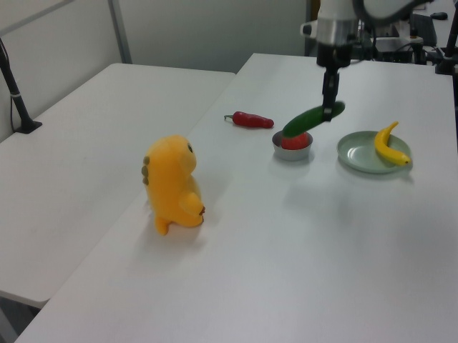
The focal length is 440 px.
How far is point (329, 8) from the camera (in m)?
0.899
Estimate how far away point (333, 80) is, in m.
0.963
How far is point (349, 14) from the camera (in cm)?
89.7
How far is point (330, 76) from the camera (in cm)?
96.3
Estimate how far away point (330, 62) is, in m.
0.949
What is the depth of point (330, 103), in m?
0.978
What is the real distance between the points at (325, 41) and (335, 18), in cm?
5.1
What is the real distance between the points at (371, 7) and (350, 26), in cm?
11.9
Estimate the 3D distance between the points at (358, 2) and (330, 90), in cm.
19.9
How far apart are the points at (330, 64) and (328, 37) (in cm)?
5.9
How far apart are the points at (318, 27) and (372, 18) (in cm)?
15.6
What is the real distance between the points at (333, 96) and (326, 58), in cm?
8.5
